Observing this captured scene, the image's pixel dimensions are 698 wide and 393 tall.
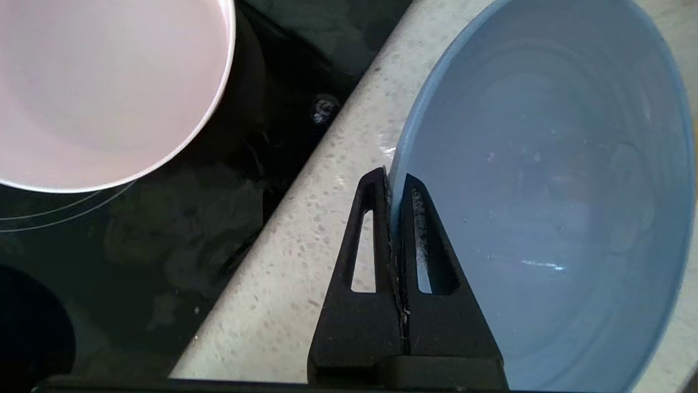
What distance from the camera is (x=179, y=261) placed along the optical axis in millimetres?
210

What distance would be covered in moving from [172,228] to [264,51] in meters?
0.113

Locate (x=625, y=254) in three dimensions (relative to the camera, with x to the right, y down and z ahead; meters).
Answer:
(0.154, 0.032, 0.202)

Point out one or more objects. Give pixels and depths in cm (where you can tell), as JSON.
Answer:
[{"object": "grey-blue plate", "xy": [554, 204], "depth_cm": 19.5}, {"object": "pale pink bowl", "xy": [97, 81]}]

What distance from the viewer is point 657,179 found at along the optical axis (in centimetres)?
19.4

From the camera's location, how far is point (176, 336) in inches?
8.13

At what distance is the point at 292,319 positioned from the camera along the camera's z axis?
0.218 metres

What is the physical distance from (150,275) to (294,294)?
3.18 inches

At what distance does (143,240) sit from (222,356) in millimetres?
79

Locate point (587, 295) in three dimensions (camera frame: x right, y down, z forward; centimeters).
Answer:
(13.4, 5.5, 20.2)

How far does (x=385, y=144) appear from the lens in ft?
0.694

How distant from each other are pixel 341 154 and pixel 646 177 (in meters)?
0.166

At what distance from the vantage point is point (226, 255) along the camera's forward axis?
0.706ft

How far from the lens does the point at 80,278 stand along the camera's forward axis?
200mm

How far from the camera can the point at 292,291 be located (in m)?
0.218
